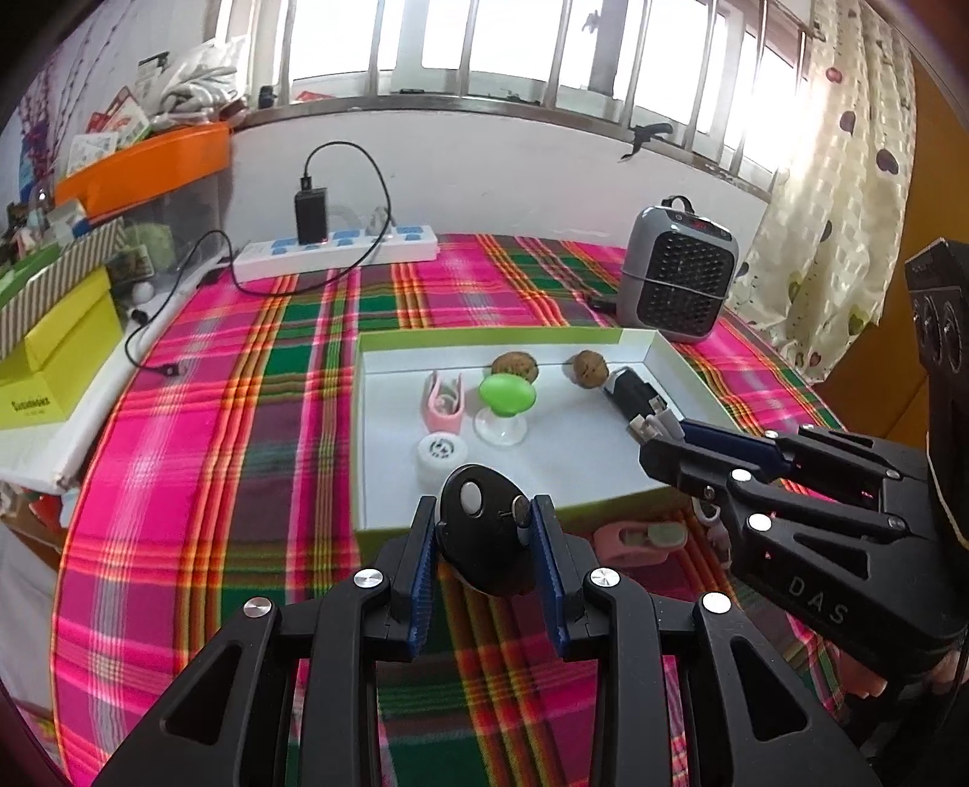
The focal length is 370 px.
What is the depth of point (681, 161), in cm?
49.4
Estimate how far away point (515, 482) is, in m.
0.206
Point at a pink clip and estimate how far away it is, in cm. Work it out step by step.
Location: (442, 405)
Edge pixels: (424, 400), (464, 406)
Size in the image = sqrt((464 - 424)^2 + (406 - 400)^2) = 40 px
Actual size ≈ 2.4 cm
Depth = focal length * actual size / size in the image = 370 * 2.4 / 40 = 22.2 cm
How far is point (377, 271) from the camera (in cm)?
38.9
